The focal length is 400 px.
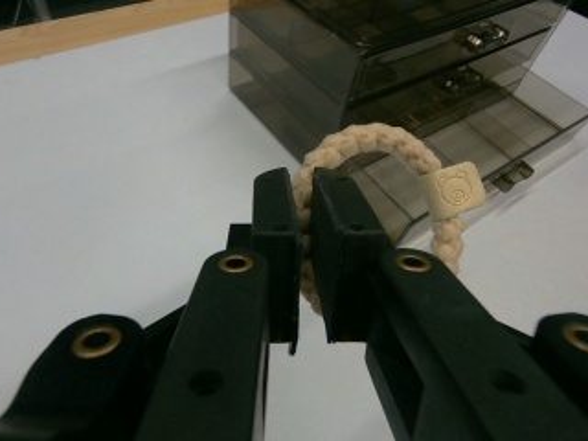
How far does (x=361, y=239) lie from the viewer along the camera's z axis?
7.9 centimetres

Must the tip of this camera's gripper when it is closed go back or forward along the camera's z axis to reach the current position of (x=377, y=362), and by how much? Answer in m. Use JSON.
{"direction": "back", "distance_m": 0.033}

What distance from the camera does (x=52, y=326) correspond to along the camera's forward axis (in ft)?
0.69

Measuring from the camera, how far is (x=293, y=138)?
298mm

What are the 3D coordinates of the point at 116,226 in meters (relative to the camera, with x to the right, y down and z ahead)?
(-0.115, 0.004, 0.253)

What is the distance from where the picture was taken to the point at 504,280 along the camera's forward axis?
26.2cm

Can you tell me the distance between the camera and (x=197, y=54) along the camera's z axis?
379mm

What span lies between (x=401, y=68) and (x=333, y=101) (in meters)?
0.04

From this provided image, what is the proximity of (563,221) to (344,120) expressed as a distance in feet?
0.61

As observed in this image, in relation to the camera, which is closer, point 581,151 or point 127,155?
point 127,155

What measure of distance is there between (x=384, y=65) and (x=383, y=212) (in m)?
0.09

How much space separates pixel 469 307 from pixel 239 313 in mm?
36

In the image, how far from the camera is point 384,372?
0.249 feet

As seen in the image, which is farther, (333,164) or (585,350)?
(333,164)

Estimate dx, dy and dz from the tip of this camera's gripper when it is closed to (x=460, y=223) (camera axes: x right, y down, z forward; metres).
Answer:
(0.043, -0.001, 0.003)

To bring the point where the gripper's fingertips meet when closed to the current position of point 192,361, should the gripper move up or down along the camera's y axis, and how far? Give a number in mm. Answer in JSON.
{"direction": "down", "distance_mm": 17}

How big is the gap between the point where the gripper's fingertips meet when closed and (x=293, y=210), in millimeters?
22

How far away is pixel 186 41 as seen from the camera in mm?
391

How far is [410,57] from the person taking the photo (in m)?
0.24

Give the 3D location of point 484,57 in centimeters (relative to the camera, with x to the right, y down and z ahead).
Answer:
(14.0, -12.0, 30.1)

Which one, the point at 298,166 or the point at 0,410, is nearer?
the point at 0,410

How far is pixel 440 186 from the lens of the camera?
0.368 feet

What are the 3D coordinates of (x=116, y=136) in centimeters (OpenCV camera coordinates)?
(-13.7, -6.5, 30.0)

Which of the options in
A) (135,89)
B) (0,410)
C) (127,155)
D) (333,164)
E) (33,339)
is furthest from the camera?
(135,89)

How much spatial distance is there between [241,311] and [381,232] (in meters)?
0.03

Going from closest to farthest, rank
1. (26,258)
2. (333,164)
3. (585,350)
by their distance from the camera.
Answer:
(585,350), (333,164), (26,258)

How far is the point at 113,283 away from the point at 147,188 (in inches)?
2.98
